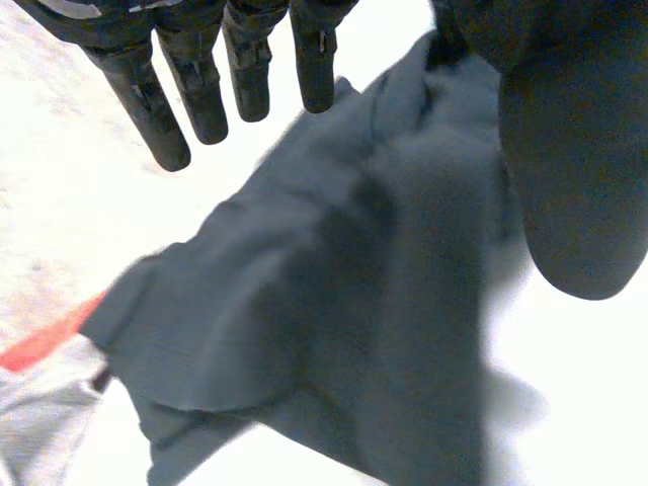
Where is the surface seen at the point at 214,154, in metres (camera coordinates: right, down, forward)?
(-0.203, -0.169, 0.727)

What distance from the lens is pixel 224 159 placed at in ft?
2.42

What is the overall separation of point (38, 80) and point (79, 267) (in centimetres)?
28.3

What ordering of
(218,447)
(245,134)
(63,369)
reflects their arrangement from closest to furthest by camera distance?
(218,447) < (63,369) < (245,134)

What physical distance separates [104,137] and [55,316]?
0.963ft

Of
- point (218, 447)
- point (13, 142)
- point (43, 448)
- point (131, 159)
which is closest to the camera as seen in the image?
point (218, 447)

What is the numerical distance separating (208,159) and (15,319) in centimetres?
39.0

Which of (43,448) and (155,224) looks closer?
(43,448)

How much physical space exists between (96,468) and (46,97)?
0.54m

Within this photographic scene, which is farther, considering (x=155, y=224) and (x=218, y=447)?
(x=155, y=224)

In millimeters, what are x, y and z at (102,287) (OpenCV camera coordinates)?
(-366, 67, 650)

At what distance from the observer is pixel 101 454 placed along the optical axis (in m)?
0.29

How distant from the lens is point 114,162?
64.0 cm

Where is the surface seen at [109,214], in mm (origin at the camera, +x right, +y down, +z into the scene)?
(-351, -53, 645)

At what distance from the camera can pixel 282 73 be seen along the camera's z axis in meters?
0.78

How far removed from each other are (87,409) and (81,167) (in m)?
0.42

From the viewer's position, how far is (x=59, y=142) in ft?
1.96

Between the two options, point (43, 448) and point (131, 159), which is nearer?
point (43, 448)

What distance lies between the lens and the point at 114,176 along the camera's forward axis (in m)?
0.64

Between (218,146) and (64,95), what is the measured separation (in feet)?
0.80

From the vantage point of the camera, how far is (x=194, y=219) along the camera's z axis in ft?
2.33

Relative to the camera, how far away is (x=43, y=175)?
1.934 ft

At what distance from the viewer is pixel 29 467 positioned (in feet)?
1.03
